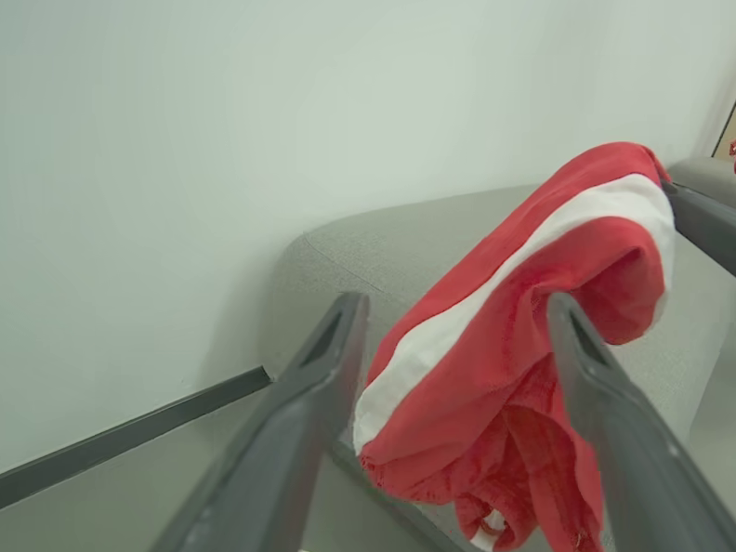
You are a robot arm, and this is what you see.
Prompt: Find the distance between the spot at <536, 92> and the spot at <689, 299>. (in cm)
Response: 57.1 cm

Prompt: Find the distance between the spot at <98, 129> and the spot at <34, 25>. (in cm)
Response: 9.9 cm

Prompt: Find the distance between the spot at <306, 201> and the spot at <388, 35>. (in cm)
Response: 26.7 cm

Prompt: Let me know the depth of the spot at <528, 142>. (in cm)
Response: 104.4 cm

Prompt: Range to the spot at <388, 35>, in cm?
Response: 66.1 cm

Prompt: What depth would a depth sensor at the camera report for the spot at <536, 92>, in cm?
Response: 96.2 cm

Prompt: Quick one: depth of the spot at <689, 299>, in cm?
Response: 62.4 cm

